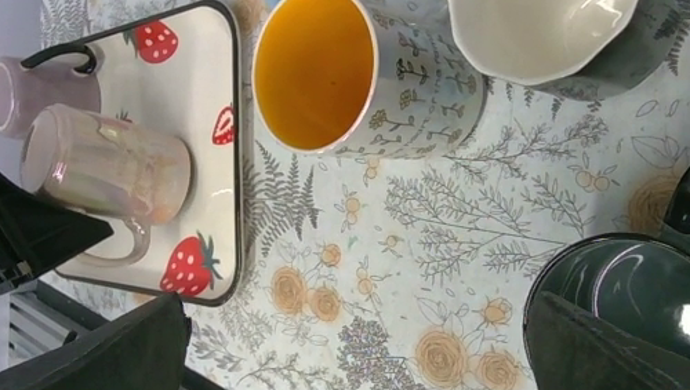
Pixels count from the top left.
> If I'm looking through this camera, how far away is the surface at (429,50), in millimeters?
322 millimeters
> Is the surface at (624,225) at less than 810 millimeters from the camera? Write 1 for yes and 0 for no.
1
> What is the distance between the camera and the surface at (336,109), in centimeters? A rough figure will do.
37 centimeters
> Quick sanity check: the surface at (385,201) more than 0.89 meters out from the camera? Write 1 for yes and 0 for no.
0
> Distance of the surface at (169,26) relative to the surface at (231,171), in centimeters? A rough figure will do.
16 centimeters
